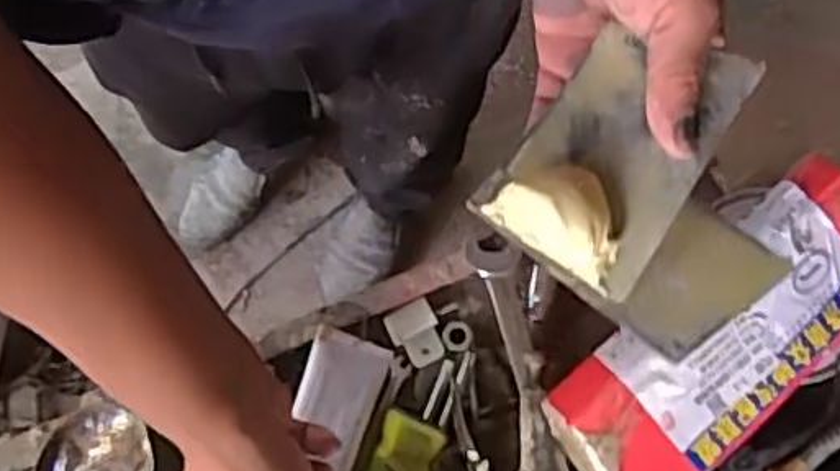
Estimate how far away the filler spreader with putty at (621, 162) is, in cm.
43.1
